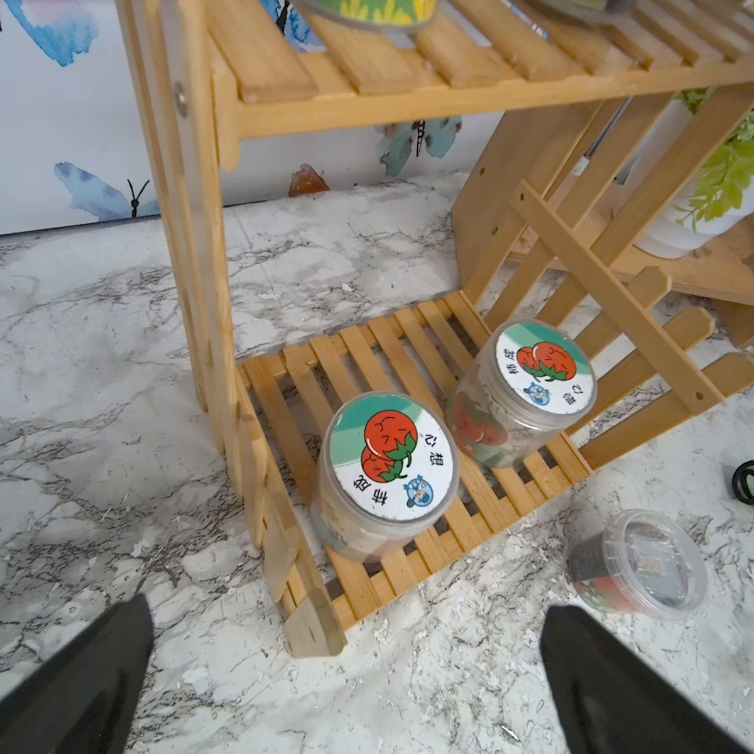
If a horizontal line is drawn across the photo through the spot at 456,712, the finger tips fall above it.
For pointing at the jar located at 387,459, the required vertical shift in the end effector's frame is down.
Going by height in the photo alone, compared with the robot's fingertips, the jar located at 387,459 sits higher.
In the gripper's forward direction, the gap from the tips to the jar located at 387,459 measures 0.14 metres.
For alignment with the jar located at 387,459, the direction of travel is right.
